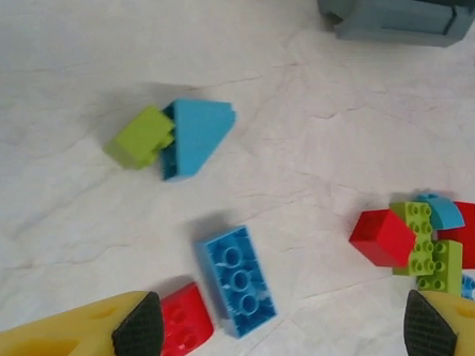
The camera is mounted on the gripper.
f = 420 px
up/down move to align with the red brick @ (185, 320) (tool frame): down 122 millimetres
L/R of the red brick @ (185, 320) w.r.t. gripper: left
the blue brick @ (235, 280) side relative to gripper (left/right): left
the red brick @ (185, 320) depth value: 245 millimetres
TCP to the blue brick @ (235, 280) along tool axis: 142 millimetres
